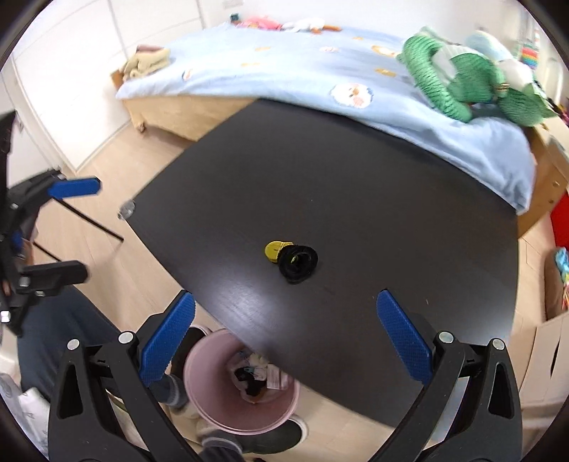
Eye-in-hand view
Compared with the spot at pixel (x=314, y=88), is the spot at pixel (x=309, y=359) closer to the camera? yes
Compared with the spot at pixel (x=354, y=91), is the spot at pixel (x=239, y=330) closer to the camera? yes
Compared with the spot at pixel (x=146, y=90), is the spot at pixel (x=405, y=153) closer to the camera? yes
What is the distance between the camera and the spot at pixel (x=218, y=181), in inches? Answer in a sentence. From where the picture was taken, the spot at pixel (x=218, y=181) is about 11.7 inches away.
